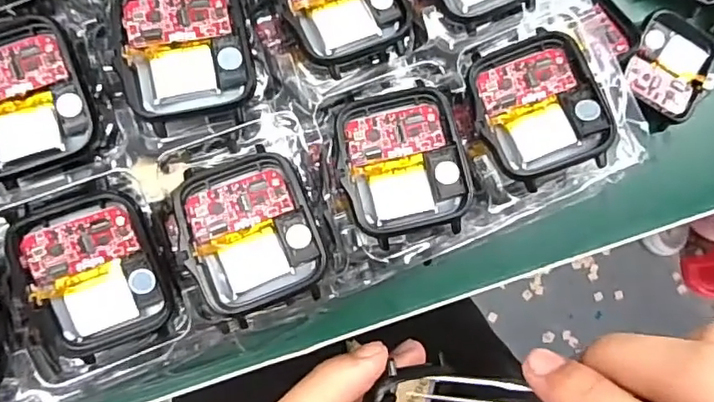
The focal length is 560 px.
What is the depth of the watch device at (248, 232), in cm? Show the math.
Edges: (223, 163), (269, 305)
Physical size ≈ 4.4 cm
Size in pixels = √((269 - 223)² + (305 - 163)²) = 149 px
Depth = focal length × physical size / size in pixels = 560 × 4.4 / 149 = 16.5 cm
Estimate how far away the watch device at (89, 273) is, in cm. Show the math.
Edges: (58, 202), (113, 347)
Physical size ≈ 4.5 cm
Size in pixels = √((113 - 58)² + (347 - 202)²) = 155 px
Depth = focal length × physical size / size in pixels = 560 × 4.5 / 155 = 16.3 cm
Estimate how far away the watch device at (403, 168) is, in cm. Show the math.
Edges: (354, 100), (389, 248)
Physical size ≈ 4.7 cm
Size in pixels = √((389 - 354)² + (248 - 100)²) = 152 px
Depth = focal length × physical size / size in pixels = 560 × 4.7 / 152 = 17.3 cm
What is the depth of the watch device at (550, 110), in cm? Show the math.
Edges: (477, 50), (529, 192)
Physical size ≈ 4.8 cm
Size in pixels = √((529 - 477)² + (192 - 50)²) = 151 px
Depth = focal length × physical size / size in pixels = 560 × 4.8 / 151 = 17.8 cm
